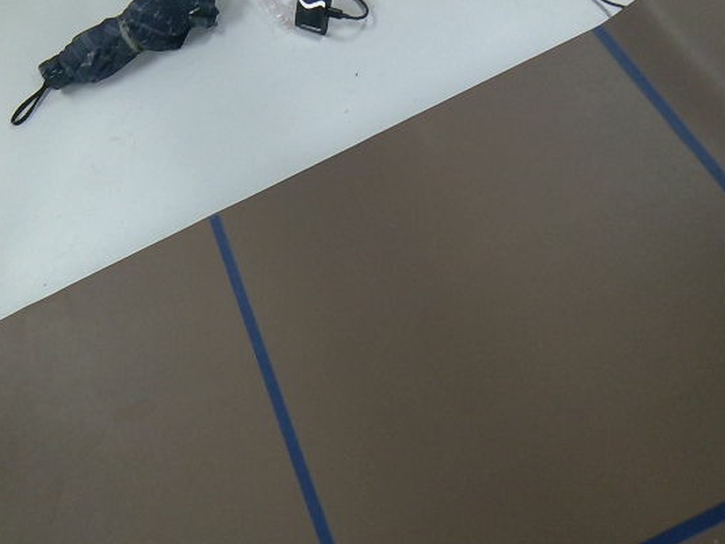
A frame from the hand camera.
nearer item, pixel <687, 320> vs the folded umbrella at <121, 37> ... Pixel <687, 320>
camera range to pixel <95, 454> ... 0.53 m
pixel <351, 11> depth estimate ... 0.81 m
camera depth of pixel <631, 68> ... 0.57 m
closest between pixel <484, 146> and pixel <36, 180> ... Pixel <484, 146>
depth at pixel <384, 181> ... 0.58 m
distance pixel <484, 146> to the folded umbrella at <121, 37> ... 0.52 m
